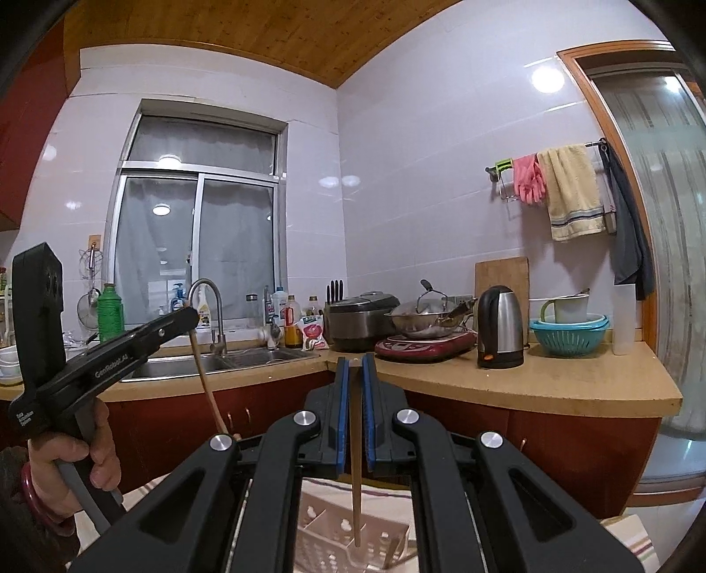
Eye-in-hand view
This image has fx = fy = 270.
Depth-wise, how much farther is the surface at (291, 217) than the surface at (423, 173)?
31.4 cm

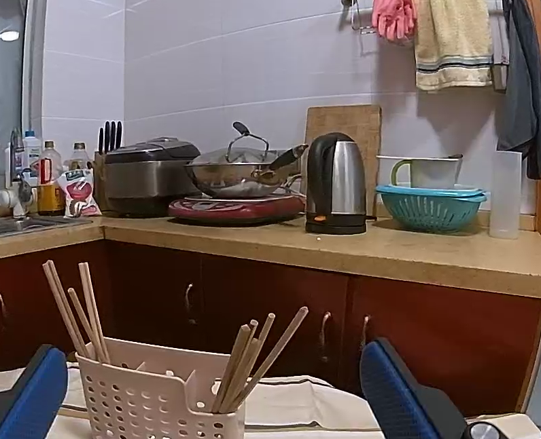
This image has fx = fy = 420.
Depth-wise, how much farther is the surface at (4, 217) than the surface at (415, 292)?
60.4 cm

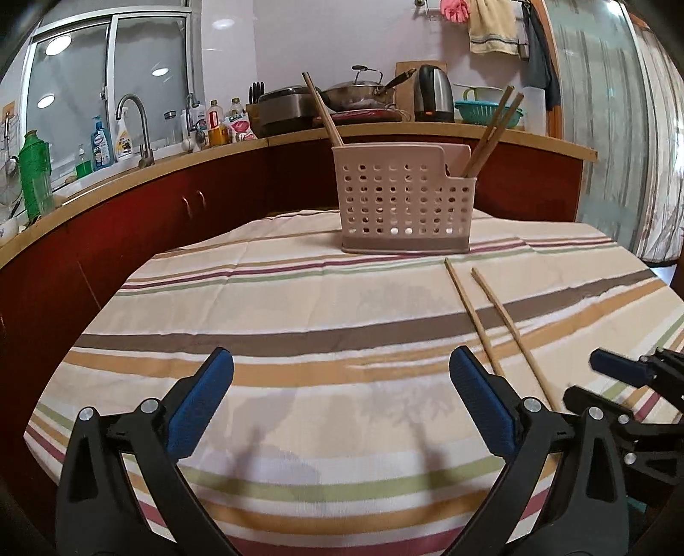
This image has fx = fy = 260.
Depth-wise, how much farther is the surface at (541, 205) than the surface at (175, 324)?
32.7 cm

